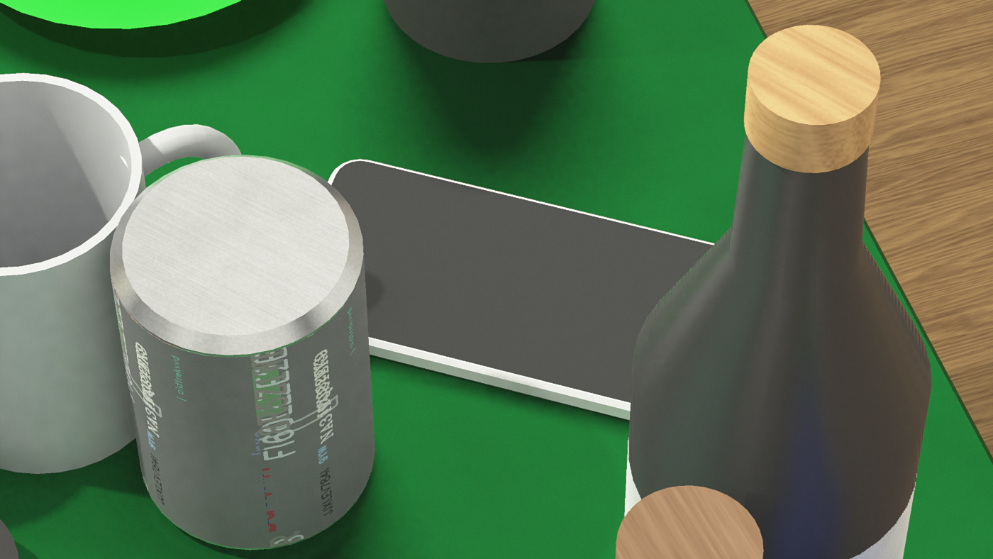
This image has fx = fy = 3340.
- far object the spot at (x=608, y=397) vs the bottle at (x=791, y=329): The spot at (x=608, y=397)
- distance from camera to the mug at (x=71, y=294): 38.9 inches
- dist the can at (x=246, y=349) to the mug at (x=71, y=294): 2.7 inches
